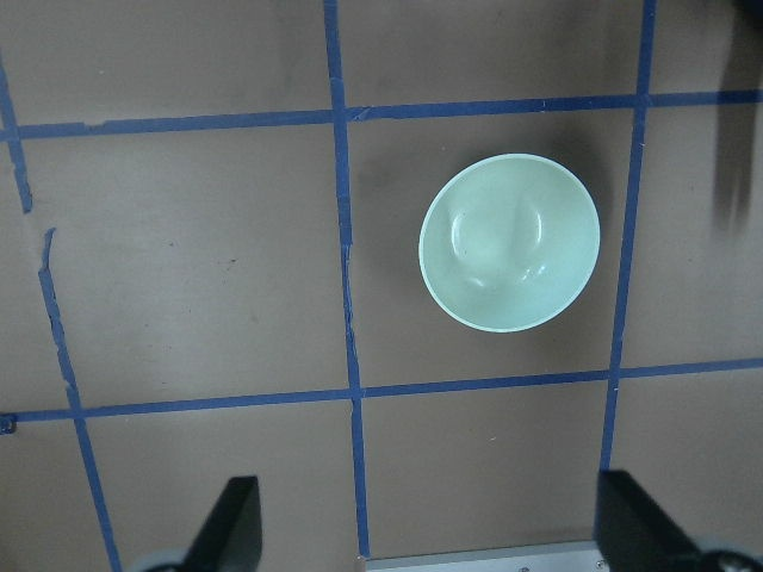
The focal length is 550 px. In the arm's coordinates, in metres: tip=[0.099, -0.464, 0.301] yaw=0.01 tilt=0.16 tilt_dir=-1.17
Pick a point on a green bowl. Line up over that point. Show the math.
Green bowl: at (509, 231)
Where the gripper would land: (375, 260)
Gap right in the image ≈ 0.111 m
Gap up in the image ≈ 0.022 m
Image right, in the arm's axes = (cos(yaw), sin(yaw)) = (cos(0.01), sin(0.01)) = (1.000, 0.010)
Image up, in the arm's axes = (-sin(yaw), cos(yaw)) = (-0.010, 1.000)
Move = gap right · image right + gap up · image up = 0.111 · (1.000, 0.010) + 0.022 · (-0.010, 1.000) = (0.111, 0.023) m
Target = tip + move = (0.099, -0.464) + (0.111, 0.023) = (0.210, -0.441) m
Distance to move = √(0.111² + 0.023²) = 0.113 m
Already lined up (within 0.02 m)? 0.113 ≥ 0.02, so no
